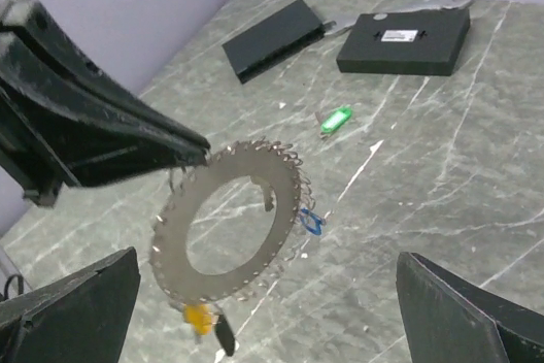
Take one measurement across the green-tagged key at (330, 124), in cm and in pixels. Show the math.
Actual size ~ 5.2 cm
Endpoints: (320, 134), (348, 108)
Size in pixels = sqrt((348 - 320)**2 + (134 - 108)**2) = 38 px
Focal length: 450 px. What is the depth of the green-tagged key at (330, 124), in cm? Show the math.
Depth = focal length * actual size / size in pixels = 450 * 5.2 / 38 = 61.6 cm
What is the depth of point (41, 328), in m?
0.090
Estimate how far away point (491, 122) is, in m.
0.509
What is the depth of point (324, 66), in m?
0.677
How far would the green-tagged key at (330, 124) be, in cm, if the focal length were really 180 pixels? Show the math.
Depth = focal length * actual size / size in pixels = 180 * 5.2 / 38 = 24.6 cm
